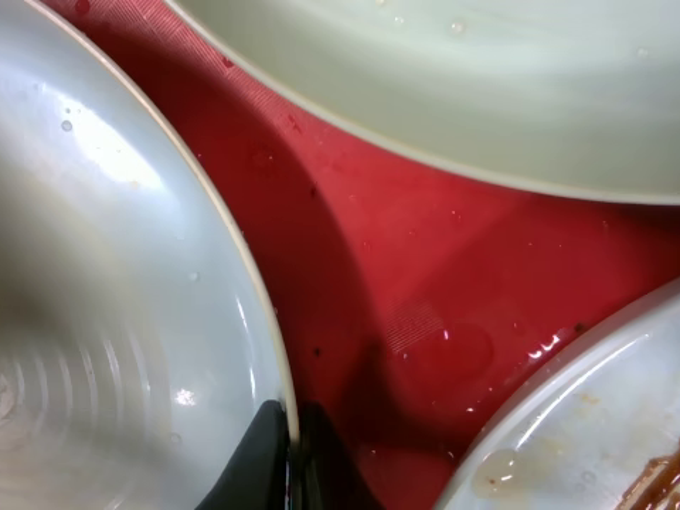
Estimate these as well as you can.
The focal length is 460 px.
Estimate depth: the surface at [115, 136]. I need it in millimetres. That's 86 millimetres.
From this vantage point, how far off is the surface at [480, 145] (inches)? About 3.2 inches from the camera.
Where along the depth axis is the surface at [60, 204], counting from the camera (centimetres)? About 9.2 centimetres from the camera.
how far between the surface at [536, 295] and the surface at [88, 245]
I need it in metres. The distance is about 0.090 metres.
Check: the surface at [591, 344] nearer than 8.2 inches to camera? yes
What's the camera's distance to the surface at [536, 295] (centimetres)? About 8.7 centimetres from the camera.
